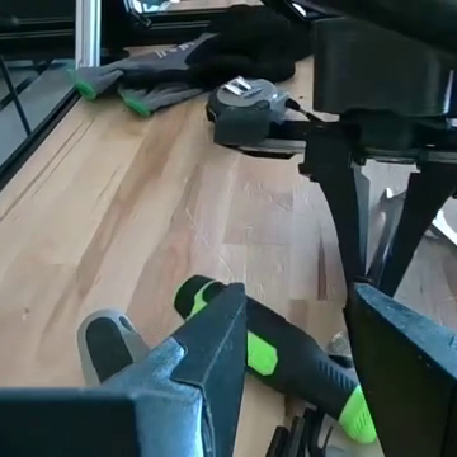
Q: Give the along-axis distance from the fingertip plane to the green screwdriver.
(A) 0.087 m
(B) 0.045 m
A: B
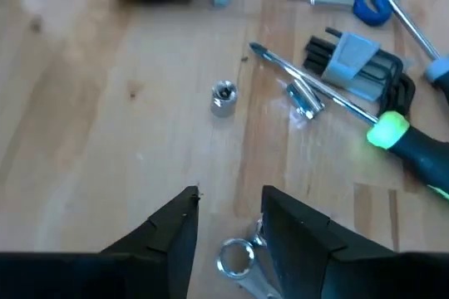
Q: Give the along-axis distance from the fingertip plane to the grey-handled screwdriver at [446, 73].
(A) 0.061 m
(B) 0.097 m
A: B
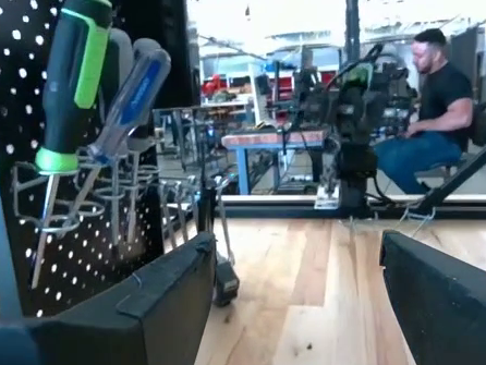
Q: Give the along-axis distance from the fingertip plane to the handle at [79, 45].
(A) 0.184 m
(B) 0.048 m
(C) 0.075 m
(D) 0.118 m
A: D
